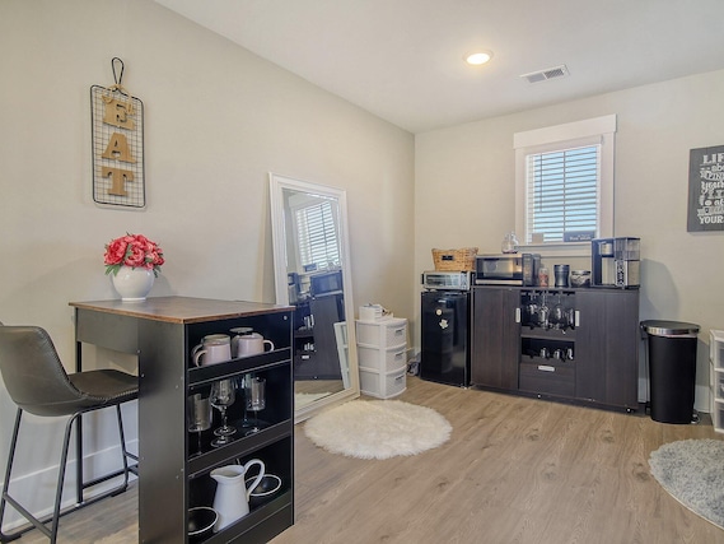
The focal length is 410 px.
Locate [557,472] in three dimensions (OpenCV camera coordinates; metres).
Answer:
(1.12, 1.14, 2.32)

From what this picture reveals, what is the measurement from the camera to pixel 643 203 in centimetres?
348

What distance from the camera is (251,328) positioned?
76.6 inches

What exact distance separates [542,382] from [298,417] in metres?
2.11

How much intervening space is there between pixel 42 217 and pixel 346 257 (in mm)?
2196

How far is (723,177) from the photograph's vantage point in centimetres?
312

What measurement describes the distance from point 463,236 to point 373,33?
93.2 inches

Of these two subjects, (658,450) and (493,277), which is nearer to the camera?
(658,450)

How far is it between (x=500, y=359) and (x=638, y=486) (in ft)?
5.43

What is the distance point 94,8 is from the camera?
224 cm

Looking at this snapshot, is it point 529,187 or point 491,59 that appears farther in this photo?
point 529,187

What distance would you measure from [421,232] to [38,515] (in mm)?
3948

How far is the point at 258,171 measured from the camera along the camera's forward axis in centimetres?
311

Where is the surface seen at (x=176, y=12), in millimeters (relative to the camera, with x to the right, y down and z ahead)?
(-1133, -1591, 2584)

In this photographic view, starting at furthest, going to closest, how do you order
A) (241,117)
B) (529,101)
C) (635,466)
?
1. (529,101)
2. (241,117)
3. (635,466)

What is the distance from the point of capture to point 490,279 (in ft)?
12.7

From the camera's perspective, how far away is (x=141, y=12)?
2435mm

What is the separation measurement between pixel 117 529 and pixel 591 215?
4054 millimetres

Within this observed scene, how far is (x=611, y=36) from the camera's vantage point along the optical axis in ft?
8.85

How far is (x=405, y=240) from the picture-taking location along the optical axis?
474 centimetres

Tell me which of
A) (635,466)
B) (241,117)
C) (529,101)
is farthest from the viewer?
(529,101)

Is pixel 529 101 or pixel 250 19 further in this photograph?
pixel 529 101

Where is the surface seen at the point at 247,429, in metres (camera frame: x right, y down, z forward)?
(-0.49, 0.68, 1.81)
